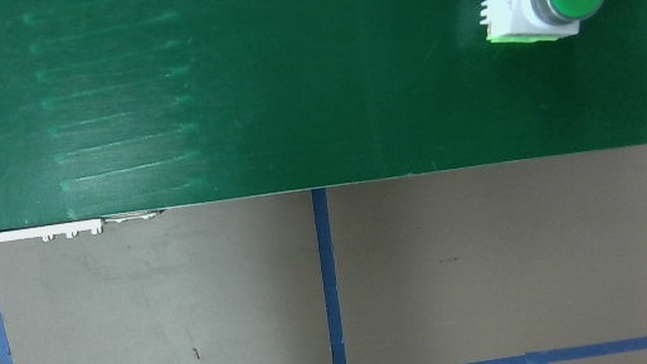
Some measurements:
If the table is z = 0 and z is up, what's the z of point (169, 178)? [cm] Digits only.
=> 7.2
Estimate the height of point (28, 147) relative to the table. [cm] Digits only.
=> 7.1
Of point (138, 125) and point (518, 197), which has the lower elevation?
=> point (518, 197)
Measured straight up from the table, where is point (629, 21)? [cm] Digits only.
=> 7.1
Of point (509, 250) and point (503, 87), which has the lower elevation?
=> point (509, 250)
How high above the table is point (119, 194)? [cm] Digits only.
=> 7.2
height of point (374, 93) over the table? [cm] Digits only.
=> 7.3
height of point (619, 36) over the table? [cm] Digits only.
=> 7.1
